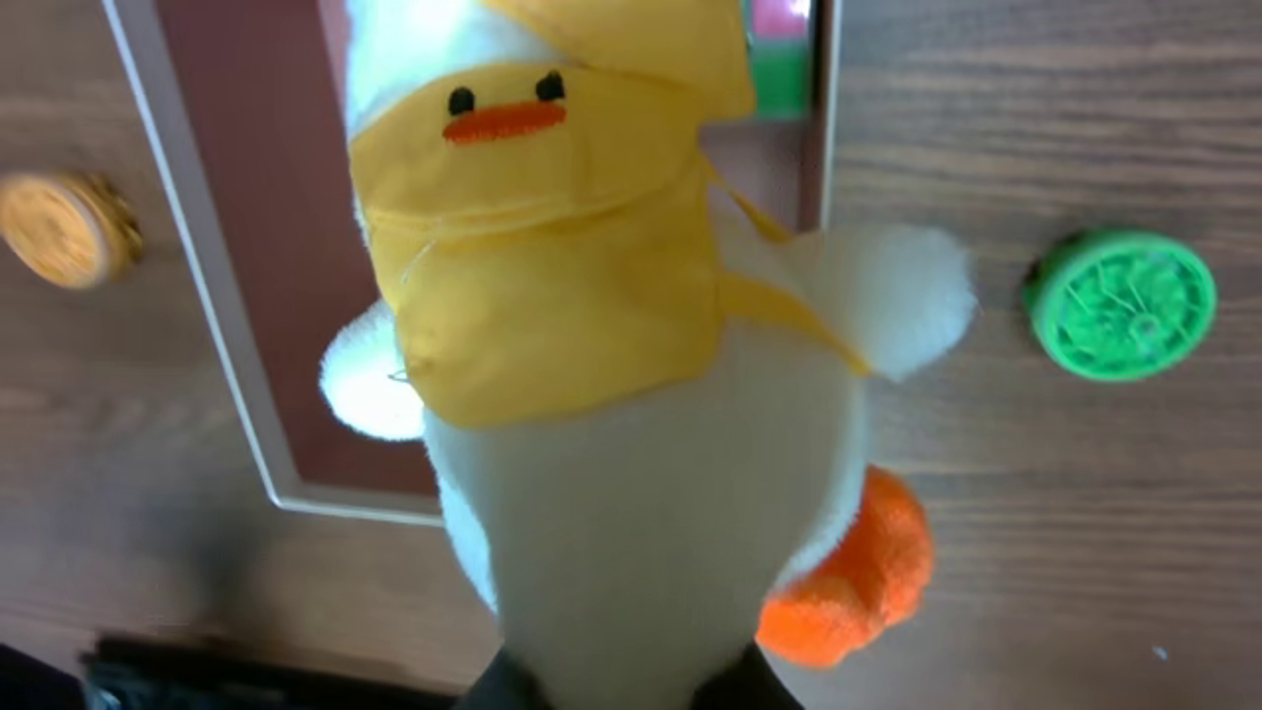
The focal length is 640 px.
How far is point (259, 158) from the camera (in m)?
0.219
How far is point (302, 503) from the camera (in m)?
0.235
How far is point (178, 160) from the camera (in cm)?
18.8
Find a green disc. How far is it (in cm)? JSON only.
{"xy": [1119, 292], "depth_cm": 21.2}
